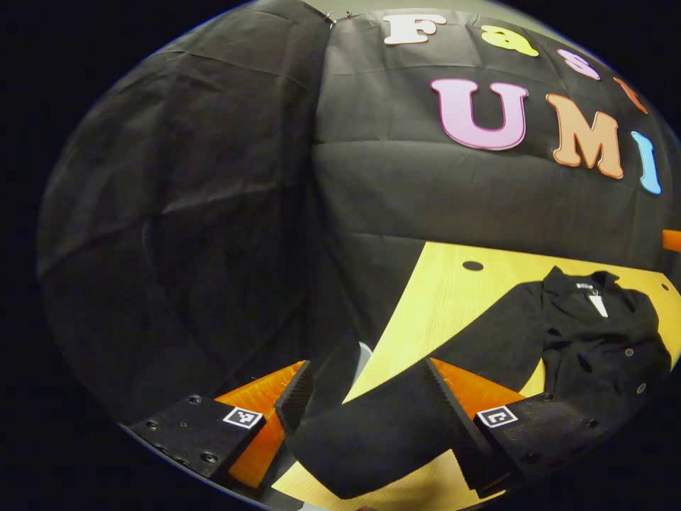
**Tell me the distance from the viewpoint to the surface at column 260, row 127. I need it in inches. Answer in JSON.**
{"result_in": 16.1}

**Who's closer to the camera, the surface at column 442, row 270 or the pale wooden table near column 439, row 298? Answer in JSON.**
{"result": "pale wooden table near column 439, row 298"}

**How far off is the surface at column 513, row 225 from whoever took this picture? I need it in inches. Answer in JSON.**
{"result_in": 20.9}

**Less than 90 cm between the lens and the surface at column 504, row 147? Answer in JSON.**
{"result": true}

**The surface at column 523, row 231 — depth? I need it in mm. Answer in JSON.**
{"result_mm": 521}

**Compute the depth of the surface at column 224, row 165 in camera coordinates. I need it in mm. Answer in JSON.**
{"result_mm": 349}

